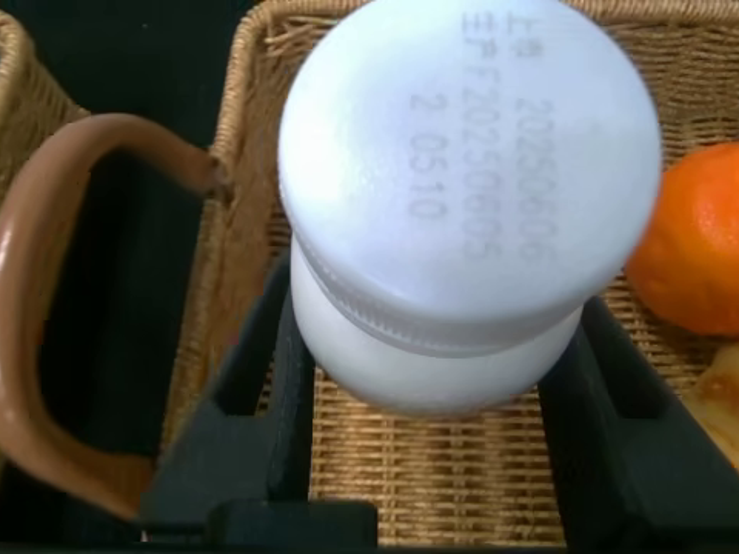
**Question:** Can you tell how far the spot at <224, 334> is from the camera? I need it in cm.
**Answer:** The depth is 18.7 cm.

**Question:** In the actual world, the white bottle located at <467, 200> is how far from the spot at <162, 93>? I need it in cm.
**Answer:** Approximately 28.5 cm.

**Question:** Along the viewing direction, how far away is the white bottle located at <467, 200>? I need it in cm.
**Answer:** It's about 6.2 cm away.

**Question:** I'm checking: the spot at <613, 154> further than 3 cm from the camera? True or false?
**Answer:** true

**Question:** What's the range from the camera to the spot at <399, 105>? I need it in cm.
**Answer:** It's roughly 6.6 cm from the lens.

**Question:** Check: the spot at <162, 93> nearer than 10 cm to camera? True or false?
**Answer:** false

